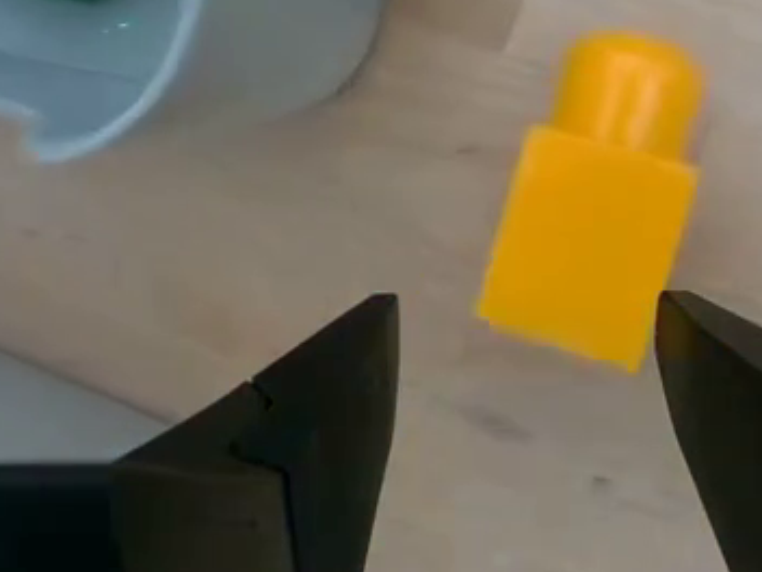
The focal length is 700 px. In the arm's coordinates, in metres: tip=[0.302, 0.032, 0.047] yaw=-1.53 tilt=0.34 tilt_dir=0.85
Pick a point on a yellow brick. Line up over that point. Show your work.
Yellow brick: at (596, 211)
Where the gripper would land: (543, 288)
Error right in the image ≈ 0.009 m
Error up in the image ≈ 0.015 m
Image right, in the arm's axes = (cos(yaw), sin(yaw)) = (cos(-1.53), sin(-1.53)) = (0.041, -0.999)
Image up, in the arm's axes = (-sin(yaw), cos(yaw)) = (0.999, 0.041)
Move = error right × image right + error up × image up = 0.009 × (0.041, -0.999) + 0.015 × (0.999, 0.041) = (0.015, -0.008) m
Target = tip + move = (0.302, 0.032) + (0.015, -0.008) = (0.317, 0.024) m
Distance to move = √(0.015² + (-0.008)²) = 0.017 m
Lined up before the move (within 0.02 m)? 0.017 < 0.02, so yes
